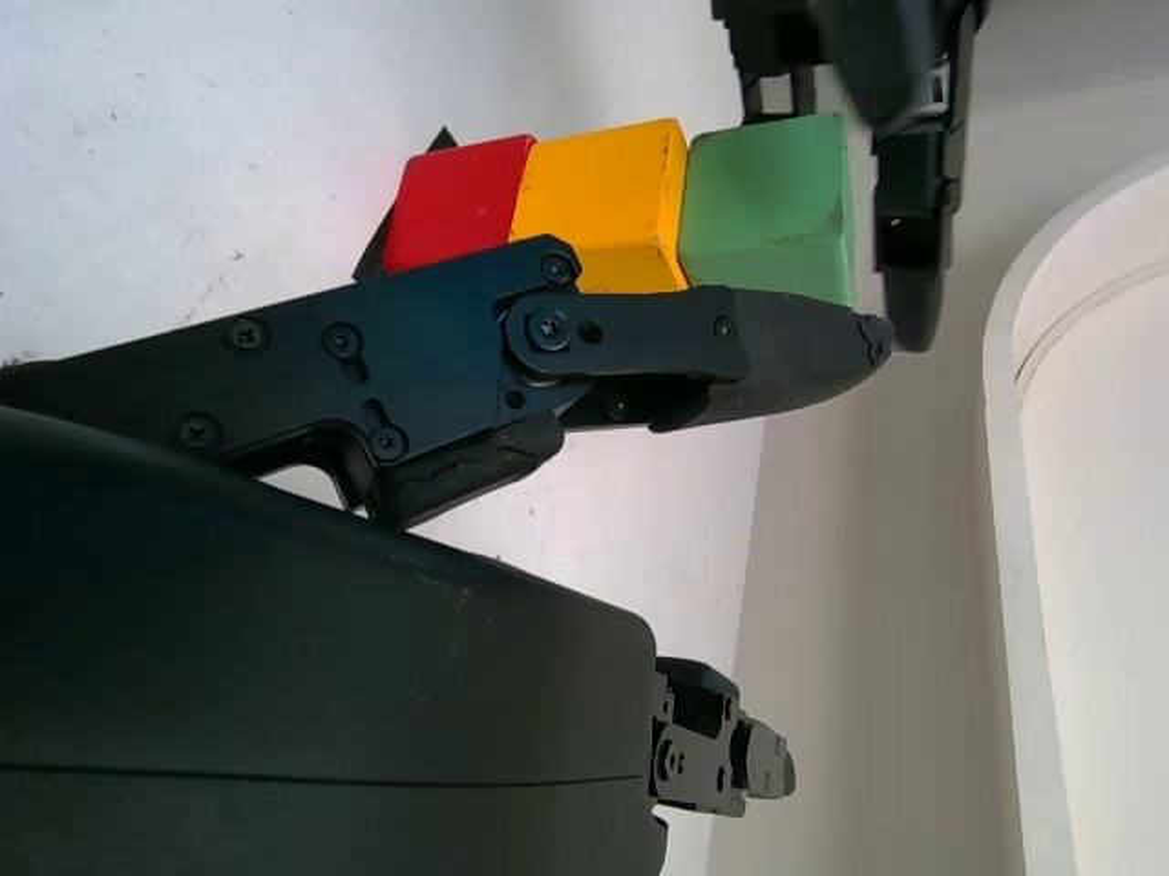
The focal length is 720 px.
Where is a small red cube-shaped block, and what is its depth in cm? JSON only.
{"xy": [457, 192], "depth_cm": 24.0}
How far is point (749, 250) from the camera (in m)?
0.212
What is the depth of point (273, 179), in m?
0.202
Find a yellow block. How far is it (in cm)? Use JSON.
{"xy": [603, 190], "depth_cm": 21.8}
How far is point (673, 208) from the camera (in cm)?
21.7
